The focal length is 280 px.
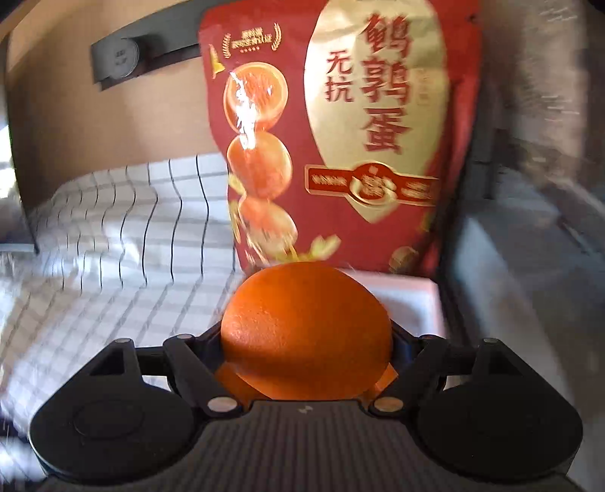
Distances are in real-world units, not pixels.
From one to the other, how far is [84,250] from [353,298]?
1.704 ft

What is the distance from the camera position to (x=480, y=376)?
63 mm

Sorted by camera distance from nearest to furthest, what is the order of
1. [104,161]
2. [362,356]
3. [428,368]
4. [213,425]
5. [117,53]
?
[213,425], [428,368], [362,356], [117,53], [104,161]

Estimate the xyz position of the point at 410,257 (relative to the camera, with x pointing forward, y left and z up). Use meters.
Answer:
(0.272, -0.106, -0.002)

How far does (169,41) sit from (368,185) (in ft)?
1.015

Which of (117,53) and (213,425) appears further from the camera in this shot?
(117,53)

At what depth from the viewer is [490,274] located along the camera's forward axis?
21.7 cm

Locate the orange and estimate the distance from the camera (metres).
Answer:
(306, 329), 0.093 metres

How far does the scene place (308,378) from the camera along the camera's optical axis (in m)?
0.092

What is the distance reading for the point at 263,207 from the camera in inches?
11.38

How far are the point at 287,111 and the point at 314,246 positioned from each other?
0.137 m

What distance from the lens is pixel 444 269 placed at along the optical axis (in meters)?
0.320

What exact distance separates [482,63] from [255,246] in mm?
317

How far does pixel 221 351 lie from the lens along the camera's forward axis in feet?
0.332

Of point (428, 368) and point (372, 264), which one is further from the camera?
point (372, 264)

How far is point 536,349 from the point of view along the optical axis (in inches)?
5.39

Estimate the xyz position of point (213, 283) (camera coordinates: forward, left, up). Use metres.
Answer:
(0.387, 0.133, -0.041)

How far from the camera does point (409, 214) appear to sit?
243mm
